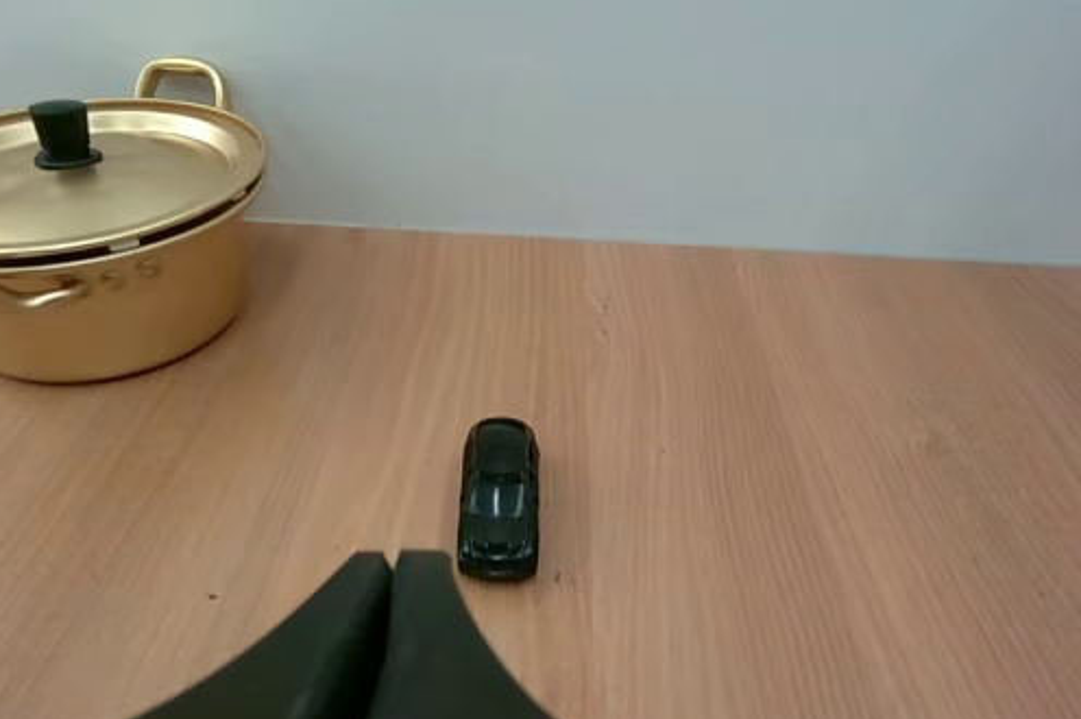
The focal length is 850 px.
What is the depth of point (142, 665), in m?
0.25
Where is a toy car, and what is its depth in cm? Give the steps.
Position in the image: (500, 495)
Opposite edges: (460, 500), (539, 500)
Apparent size = 539 − 460 = 79 px
Actual size ≈ 2.6 cm
Distance from the camera = focal length × actual size / apparent size = 850 × 2.6 / 79 = 28.0 cm
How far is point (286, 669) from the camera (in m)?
0.08
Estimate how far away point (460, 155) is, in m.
0.46
